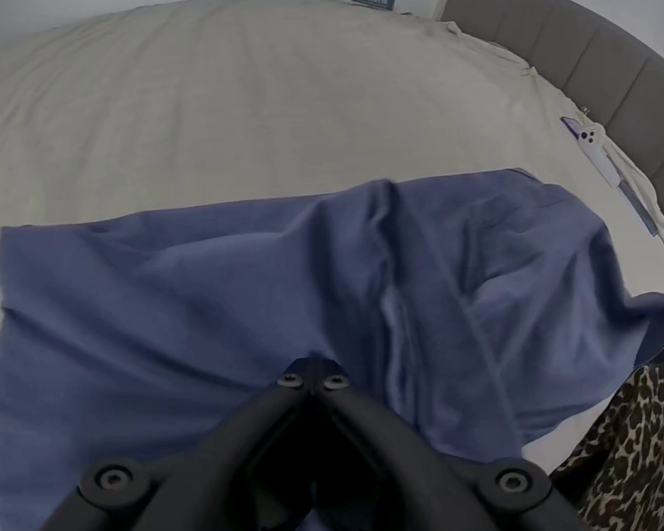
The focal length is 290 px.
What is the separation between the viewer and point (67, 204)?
0.444 feet

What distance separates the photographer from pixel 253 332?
0.410 ft

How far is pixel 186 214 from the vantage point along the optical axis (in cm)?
14.6

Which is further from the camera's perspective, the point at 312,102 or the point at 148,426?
the point at 312,102

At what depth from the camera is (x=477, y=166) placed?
0.829 ft

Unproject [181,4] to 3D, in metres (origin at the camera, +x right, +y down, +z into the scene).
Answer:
(-0.399, -0.690, 0.484)

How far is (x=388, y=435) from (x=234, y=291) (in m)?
0.091

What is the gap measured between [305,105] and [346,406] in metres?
0.251

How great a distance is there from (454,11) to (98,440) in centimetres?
132.1

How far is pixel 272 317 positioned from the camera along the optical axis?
0.417 feet

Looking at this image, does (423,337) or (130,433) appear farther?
(423,337)

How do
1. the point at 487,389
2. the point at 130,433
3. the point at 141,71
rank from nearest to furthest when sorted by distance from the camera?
the point at 130,433, the point at 487,389, the point at 141,71

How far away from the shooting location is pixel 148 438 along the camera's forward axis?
3.61 inches

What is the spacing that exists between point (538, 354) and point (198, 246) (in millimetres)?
201

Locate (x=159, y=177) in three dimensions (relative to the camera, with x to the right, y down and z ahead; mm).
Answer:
(-114, -56, 164)

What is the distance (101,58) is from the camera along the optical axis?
240 mm

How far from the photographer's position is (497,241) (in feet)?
0.590

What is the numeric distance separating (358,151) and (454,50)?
22.25 inches

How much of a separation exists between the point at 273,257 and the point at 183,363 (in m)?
0.064

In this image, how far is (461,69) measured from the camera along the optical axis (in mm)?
427

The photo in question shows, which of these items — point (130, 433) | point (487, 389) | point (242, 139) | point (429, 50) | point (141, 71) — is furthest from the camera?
point (429, 50)

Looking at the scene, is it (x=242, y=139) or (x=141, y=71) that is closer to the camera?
(x=242, y=139)

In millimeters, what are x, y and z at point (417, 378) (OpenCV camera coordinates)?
(42, 57, 134)
